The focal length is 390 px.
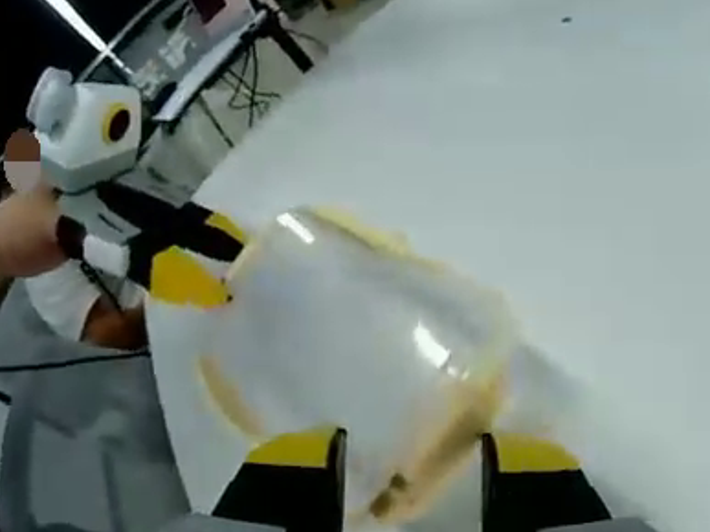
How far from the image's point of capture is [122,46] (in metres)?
3.925

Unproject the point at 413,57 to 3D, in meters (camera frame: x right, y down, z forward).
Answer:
(0.070, -0.273, 0.453)

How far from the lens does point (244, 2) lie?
57.8 cm

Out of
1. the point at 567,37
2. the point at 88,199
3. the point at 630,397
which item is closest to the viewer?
the point at 630,397

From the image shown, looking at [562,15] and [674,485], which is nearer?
[674,485]

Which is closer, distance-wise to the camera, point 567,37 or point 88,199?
point 88,199

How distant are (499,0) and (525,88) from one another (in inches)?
10.48

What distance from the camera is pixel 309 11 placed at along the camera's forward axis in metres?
4.447

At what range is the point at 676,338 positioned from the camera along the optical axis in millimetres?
131

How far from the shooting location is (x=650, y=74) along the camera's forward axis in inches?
8.29

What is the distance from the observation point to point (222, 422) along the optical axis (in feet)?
0.965

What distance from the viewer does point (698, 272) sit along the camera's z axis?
13.6cm

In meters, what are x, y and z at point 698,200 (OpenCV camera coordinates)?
(0.188, -0.037, 0.151)

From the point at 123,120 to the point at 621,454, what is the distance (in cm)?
33.6

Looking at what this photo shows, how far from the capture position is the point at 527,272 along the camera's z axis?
202 millimetres

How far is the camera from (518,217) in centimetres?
22.6

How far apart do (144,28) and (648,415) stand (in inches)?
229.09

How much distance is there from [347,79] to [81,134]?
0.436 m

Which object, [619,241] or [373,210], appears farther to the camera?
[373,210]

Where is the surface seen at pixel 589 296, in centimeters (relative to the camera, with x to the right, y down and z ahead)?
(11.9, 1.6, 17.2)

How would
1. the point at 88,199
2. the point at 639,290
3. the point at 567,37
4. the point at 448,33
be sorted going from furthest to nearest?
the point at 448,33, the point at 567,37, the point at 88,199, the point at 639,290

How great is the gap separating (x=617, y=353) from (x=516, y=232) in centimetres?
9.9

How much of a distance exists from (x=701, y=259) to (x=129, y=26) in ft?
19.265
